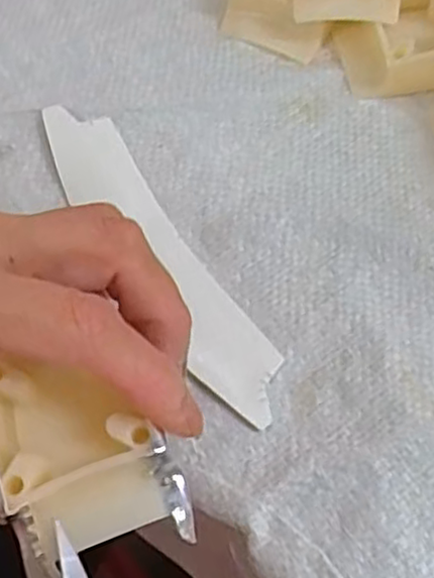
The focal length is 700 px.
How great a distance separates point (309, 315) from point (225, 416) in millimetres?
50

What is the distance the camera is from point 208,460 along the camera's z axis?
24.9 centimetres

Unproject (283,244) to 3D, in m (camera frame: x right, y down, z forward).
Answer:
(0.026, -0.018, 0.281)

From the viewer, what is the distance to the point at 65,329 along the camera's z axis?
6.38 inches

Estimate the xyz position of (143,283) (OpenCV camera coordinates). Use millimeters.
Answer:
(-19, -1, 181)

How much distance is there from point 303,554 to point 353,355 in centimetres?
7.3

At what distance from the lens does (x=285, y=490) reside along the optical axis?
0.796 ft

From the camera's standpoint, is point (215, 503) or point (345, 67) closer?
point (215, 503)

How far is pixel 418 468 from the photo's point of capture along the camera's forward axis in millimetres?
244

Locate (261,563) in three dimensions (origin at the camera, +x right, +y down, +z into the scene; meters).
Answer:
(0.015, 0.092, 0.236)

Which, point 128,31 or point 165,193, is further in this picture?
point 128,31

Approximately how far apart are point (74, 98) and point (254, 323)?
0.128 meters

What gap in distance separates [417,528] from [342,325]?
0.248ft

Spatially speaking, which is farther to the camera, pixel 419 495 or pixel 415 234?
pixel 415 234

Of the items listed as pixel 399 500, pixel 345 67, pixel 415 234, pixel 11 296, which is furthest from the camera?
pixel 345 67

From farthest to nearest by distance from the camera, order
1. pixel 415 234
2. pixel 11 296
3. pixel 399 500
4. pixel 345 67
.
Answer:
pixel 345 67, pixel 415 234, pixel 399 500, pixel 11 296

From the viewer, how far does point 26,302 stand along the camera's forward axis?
0.162m

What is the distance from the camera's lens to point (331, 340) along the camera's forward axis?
0.265 metres

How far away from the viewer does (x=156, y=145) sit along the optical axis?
0.299 meters

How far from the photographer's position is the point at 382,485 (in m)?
0.242

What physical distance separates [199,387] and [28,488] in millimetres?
89

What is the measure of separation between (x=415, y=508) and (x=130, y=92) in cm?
20.4

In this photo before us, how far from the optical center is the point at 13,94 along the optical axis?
0.305 meters
